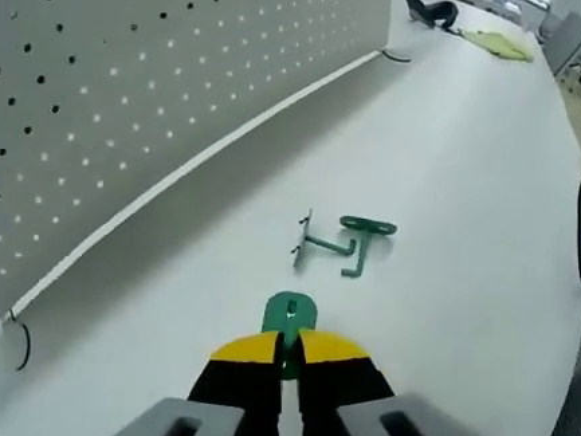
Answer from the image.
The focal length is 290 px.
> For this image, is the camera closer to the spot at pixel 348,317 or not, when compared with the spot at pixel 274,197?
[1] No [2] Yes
[2]
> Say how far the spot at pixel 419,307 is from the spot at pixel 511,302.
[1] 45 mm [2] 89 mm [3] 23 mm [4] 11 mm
[2]
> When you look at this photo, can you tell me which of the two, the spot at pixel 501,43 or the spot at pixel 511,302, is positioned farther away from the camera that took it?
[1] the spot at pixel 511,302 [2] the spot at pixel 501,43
[2]
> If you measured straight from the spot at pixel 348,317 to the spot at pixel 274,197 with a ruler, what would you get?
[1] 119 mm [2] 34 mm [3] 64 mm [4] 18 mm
[1]
